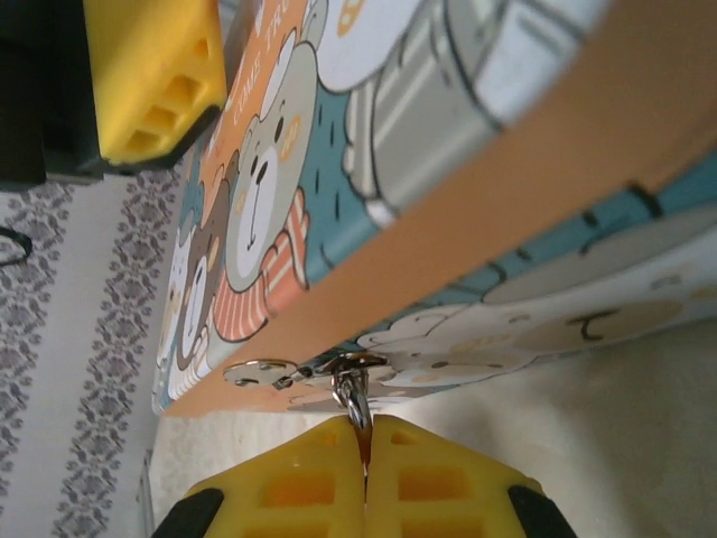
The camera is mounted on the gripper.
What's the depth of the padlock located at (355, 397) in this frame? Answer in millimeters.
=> 88
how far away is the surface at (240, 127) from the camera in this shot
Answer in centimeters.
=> 10.5
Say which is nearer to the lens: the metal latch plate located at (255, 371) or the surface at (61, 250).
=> metal latch plate located at (255, 371)
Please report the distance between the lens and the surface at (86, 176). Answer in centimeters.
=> 15.3
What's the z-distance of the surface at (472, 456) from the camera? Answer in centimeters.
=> 7.2
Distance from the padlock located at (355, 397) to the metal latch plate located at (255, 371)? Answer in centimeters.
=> 2.1
